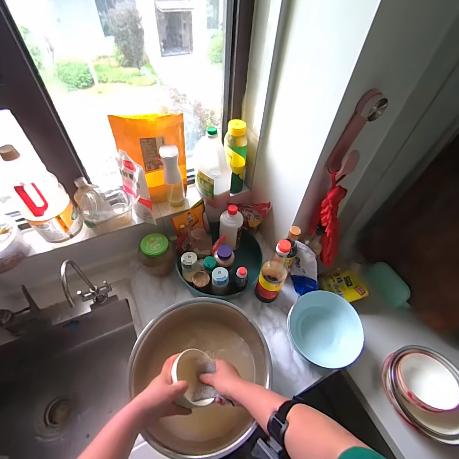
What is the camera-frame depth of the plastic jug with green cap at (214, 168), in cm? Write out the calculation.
Edges: (206, 128), (228, 193)
Physical size across the line of sight ≈ 21.3 cm
Size in the image = √((228 − 206)² + (193 − 128)²) = 69 px
Focal length ≈ 260 px
Distance = focal length × physical size ÷ size in the image = 260 × 21.3 ÷ 69 = 80.3 cm
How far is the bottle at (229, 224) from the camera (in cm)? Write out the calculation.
Edges: (235, 204), (225, 244)
Physical size across the line of sight ≈ 13.5 cm
Size in the image = √((235 − 225)² + (244 − 204)²) = 41 px
Distance = focal length × physical size ÷ size in the image = 260 × 13.5 ÷ 41 = 85.6 cm
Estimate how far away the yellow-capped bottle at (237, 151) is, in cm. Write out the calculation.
Edges: (235, 118), (235, 193)
Physical size across the line of sight ≈ 24.5 cm
Size in the image = 193 − 118 = 75 px
Distance = focal length × physical size ÷ size in the image = 260 × 24.5 ÷ 75 = 84.9 cm
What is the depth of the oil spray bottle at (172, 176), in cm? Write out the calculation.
Edges: (167, 145), (177, 207)
Physical size across the line of sight ≈ 18.9 cm
Size in the image = √((177 − 167)² + (207 − 145)²) = 63 px
Distance = focal length × physical size ÷ size in the image = 260 × 18.9 ÷ 63 = 78.0 cm
